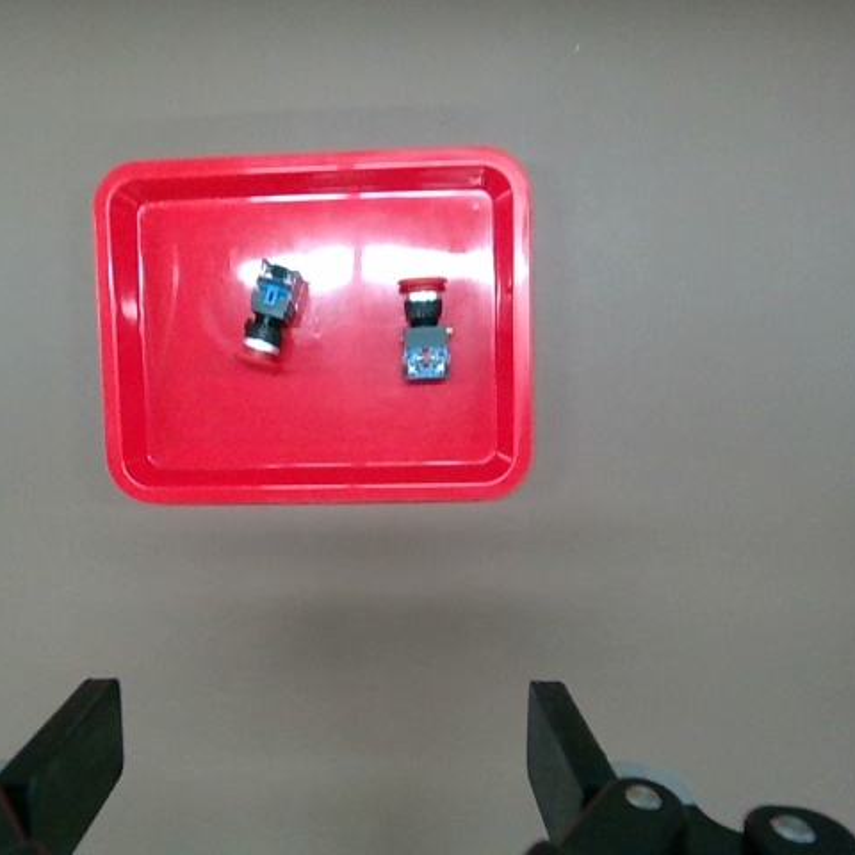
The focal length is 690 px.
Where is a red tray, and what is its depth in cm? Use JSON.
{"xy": [209, 426], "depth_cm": 56.5}
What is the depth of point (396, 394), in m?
0.554
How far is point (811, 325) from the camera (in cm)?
53.4
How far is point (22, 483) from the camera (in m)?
0.577
